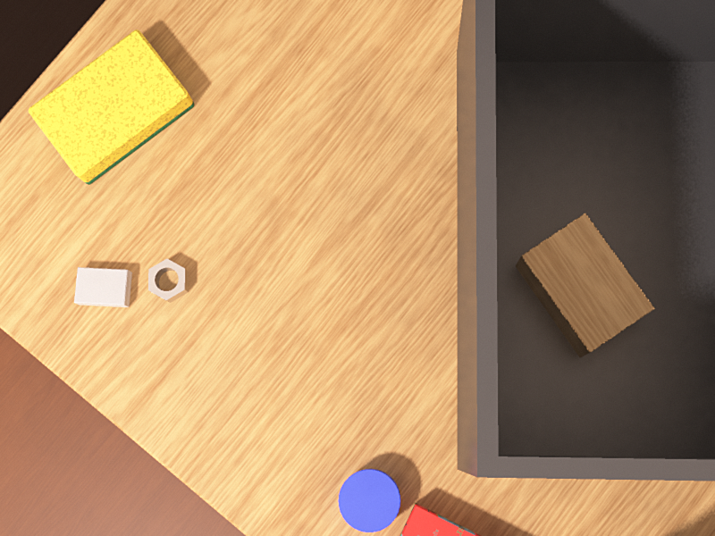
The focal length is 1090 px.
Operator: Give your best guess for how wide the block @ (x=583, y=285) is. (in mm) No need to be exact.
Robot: roughly 59mm
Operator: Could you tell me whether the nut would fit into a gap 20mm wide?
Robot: no
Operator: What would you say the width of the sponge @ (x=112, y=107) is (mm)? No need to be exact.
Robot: roughly 67mm
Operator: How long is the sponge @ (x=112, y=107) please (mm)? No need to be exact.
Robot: roughly 97mm
